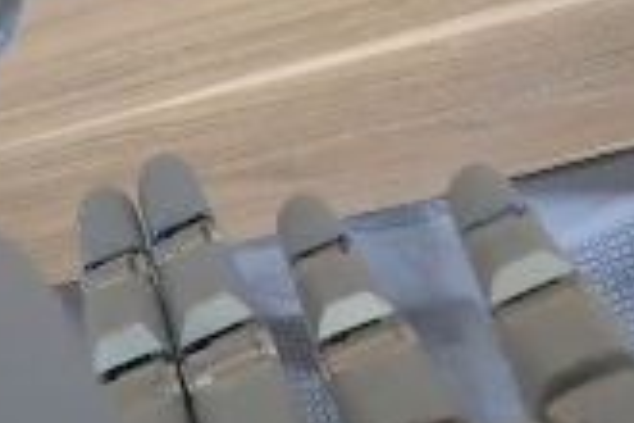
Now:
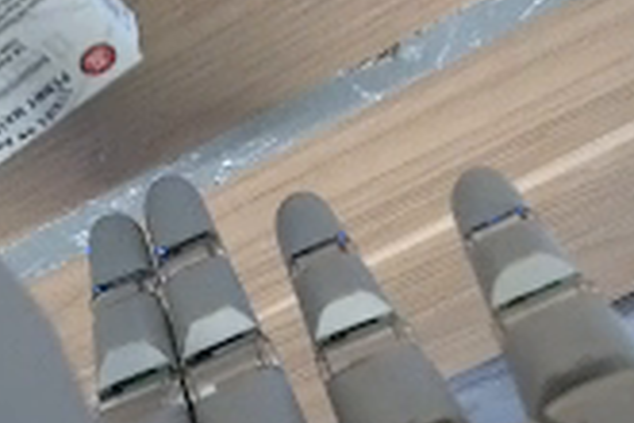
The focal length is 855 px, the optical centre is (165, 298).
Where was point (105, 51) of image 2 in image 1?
out of view
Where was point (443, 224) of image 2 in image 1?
[318, 63]
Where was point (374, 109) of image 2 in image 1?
out of view
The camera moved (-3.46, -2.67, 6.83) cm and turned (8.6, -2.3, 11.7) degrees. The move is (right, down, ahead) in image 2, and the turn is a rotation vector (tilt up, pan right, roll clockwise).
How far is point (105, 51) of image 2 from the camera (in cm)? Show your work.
Match in image 1: out of view, so can't triangulate
Estimated depth ~ 17.0 cm
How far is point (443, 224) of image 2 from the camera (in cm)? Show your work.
Match in image 1: (318, 63)
Lens distortion: small, but non-square pixels can throw off triangulation
Estimated depth ~ 31.2 cm
